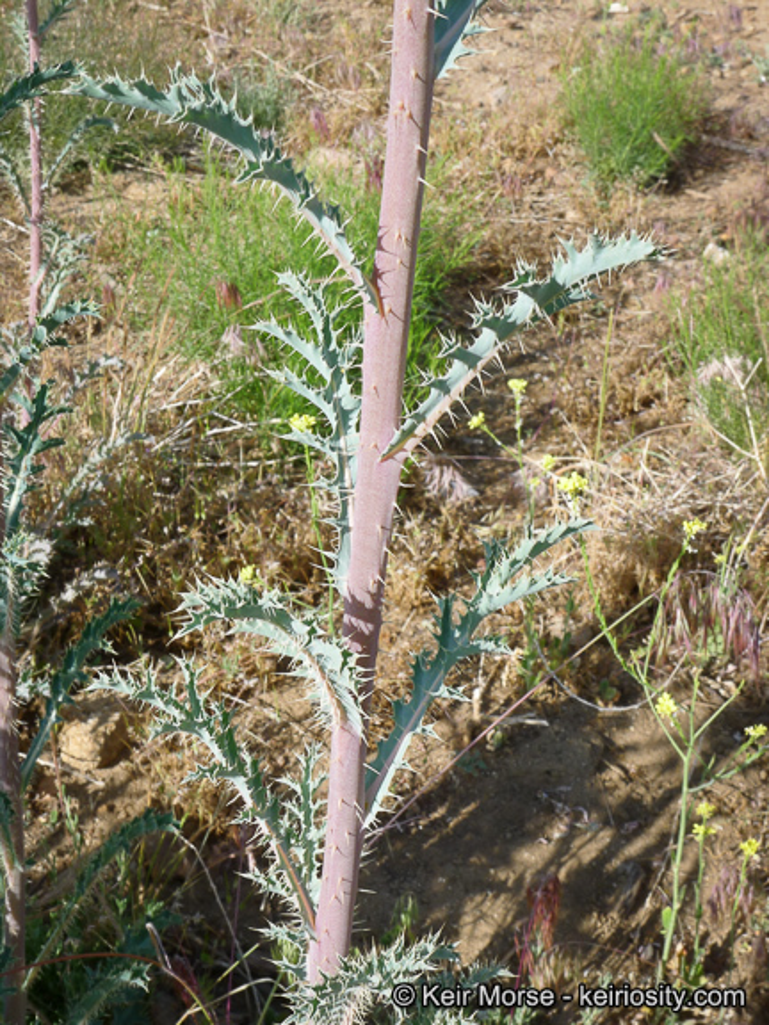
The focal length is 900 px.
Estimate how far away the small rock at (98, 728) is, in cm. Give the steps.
Edge pixels: (93, 694), (93, 770)
Actual size ≈ 20.6 cm
Size in the image = 770 - 694 = 76 px
Distance from the camera = focal length * actual size / size in the image = 900 * 20.6 / 76 = 243.9 cm
